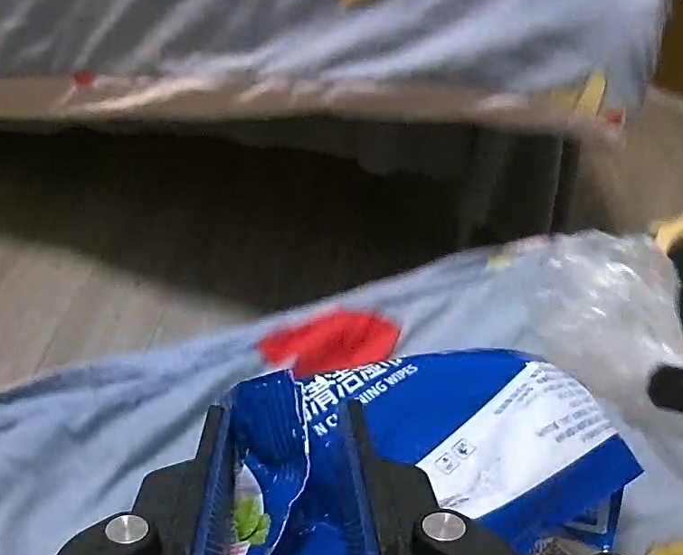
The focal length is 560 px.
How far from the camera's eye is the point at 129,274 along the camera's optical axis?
0.681m

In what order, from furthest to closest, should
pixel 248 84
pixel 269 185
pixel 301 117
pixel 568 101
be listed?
pixel 269 185, pixel 301 117, pixel 248 84, pixel 568 101

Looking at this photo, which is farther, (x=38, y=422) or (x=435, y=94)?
(x=435, y=94)

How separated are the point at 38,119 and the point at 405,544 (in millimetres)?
718

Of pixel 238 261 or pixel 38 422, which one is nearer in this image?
pixel 38 422

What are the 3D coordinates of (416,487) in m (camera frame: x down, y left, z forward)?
(0.036, -0.013, 0.091)

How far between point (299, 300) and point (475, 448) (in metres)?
0.548

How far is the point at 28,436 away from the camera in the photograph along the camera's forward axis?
268mm

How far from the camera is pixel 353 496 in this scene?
0.297 ft

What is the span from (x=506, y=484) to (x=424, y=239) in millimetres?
655

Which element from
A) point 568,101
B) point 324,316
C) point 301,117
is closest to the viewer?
point 324,316

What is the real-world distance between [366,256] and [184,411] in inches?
18.60

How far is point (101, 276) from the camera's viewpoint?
0.673 m

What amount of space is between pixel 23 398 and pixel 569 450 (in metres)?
0.291

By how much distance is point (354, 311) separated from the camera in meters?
0.362

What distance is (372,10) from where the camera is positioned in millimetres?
477

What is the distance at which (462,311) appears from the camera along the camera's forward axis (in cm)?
38.0

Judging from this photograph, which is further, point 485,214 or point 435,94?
point 485,214

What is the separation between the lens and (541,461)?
0.144m

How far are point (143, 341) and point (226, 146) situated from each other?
1.264 feet

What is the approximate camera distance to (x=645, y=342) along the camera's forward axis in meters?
0.213

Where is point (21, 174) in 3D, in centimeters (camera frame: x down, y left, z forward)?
(-17.3, 51.8, 79.0)

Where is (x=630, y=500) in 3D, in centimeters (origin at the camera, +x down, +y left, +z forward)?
(13.6, -18.3, 29.3)
